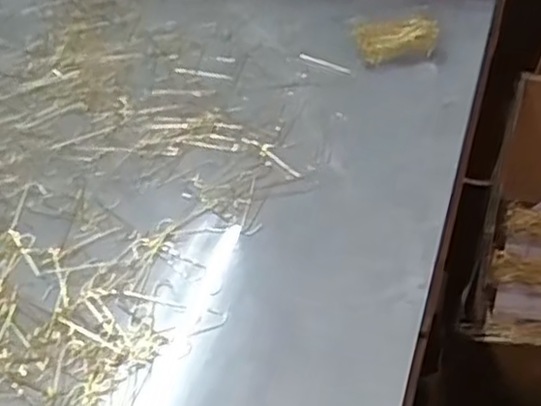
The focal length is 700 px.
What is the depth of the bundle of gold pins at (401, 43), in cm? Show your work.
Edge pixels: (356, 46), (439, 33)
Physical size: about 7.4 cm
Apparent size = sqrt((439 - 356)^2 + (46 - 33)^2) = 84 px
Distance from the camera = focal length * physical size / apparent size = 700 * 7.4 / 84 = 61.7 cm
